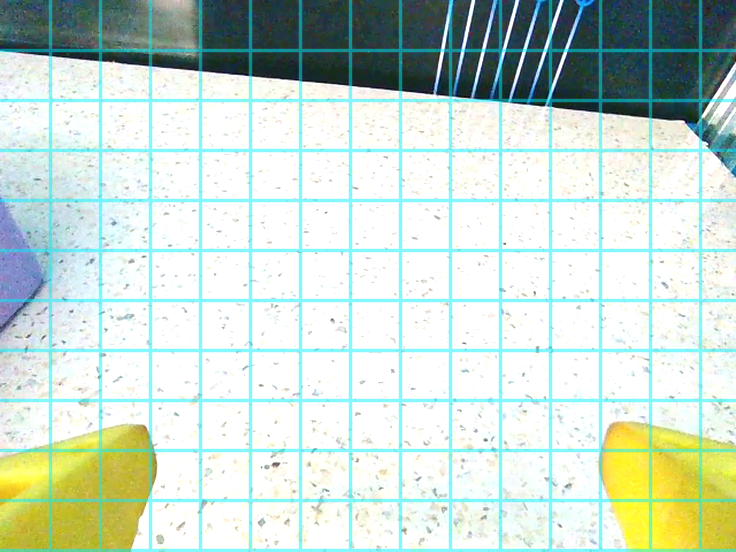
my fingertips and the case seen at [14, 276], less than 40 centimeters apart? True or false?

true

